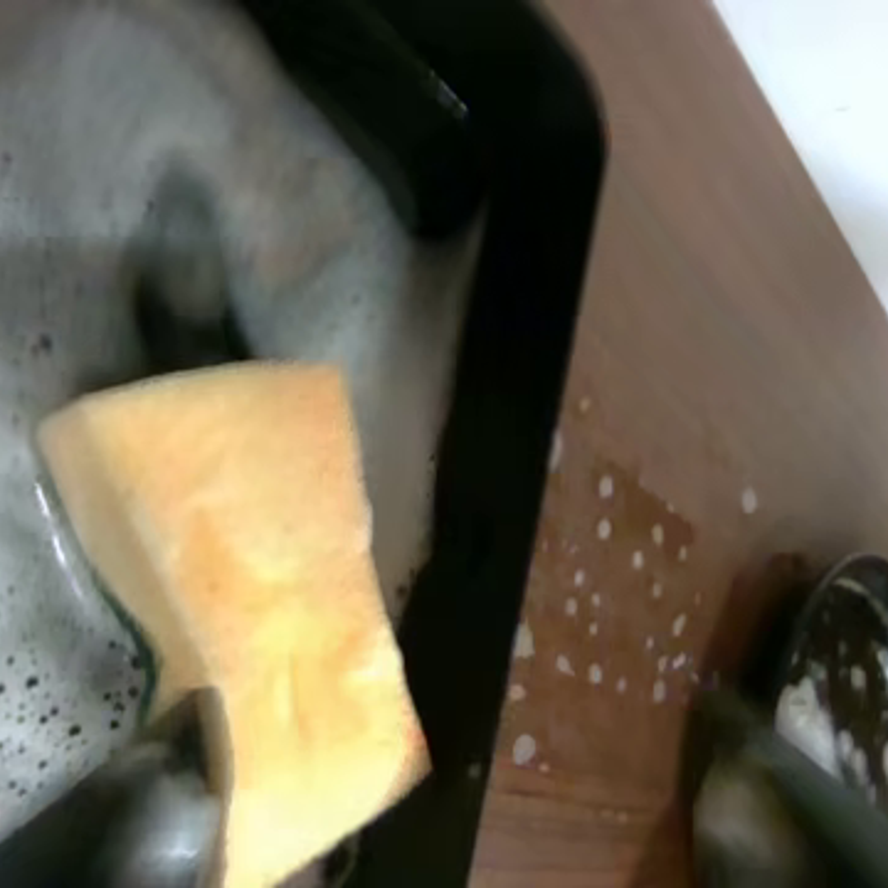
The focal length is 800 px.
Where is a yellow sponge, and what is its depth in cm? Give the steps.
Location: (245, 590)
Edge pixels: (177, 374), (355, 829)
Apparent size = sqrt((355 - 177)^2 + (829 - 374)^2) = 489 px
True size ≈ 9.3 cm
Distance = focal length * true size / apparent size = 800 * 9.3 / 489 = 15.2 cm
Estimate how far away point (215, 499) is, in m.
0.14
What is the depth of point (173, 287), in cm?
17.5
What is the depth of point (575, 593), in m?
0.28
